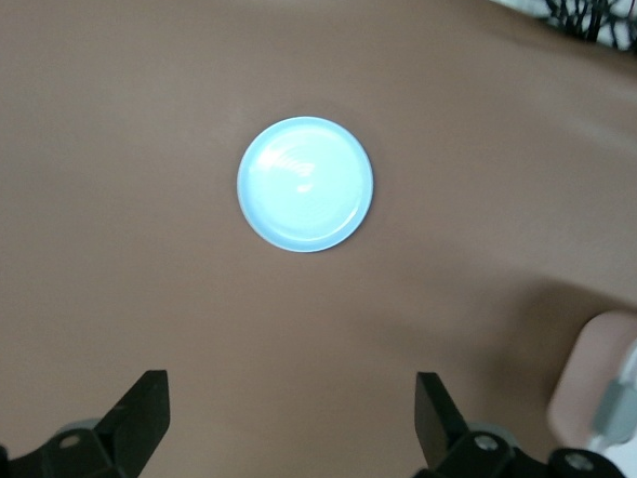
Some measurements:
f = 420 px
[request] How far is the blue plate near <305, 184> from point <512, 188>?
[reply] 0.287 m
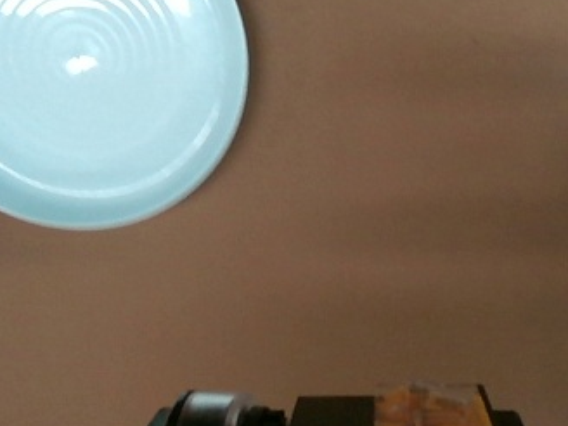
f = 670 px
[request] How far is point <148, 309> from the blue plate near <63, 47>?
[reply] 0.159 m
